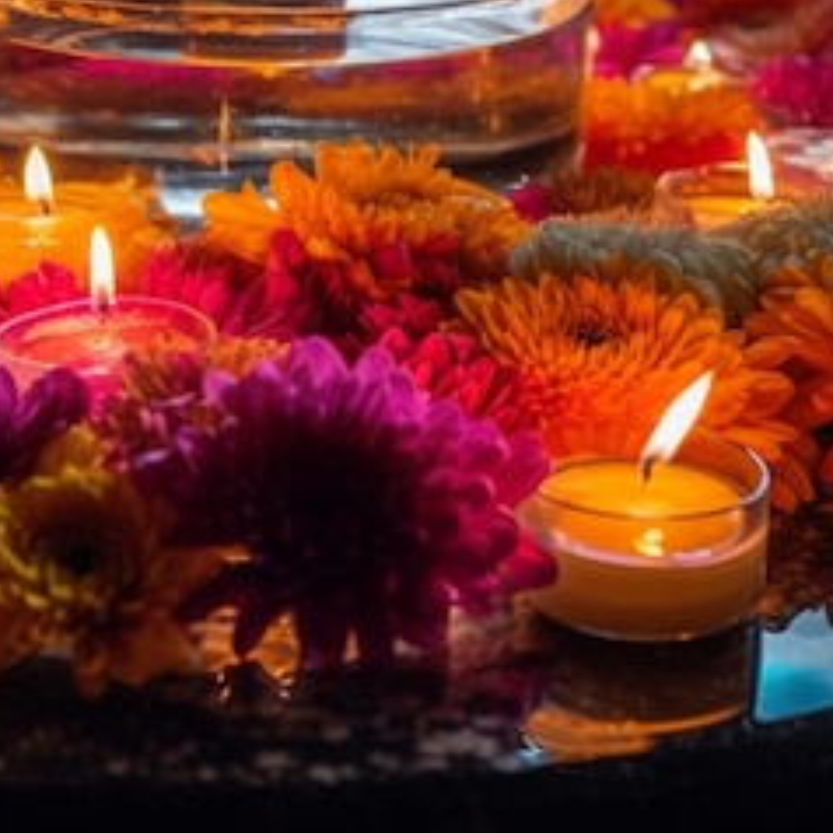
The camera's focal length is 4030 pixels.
The Euclidean distance from the pink chrysanthemum at (348, 505) to the orange chrysanthemum at (638, 369) measures 3.5 inches.
The distance from the camera to the lit candle at (656, 533) is 26.3 inches.
Measured from the camera, the surface at (351, 183) is 31.1 inches away.
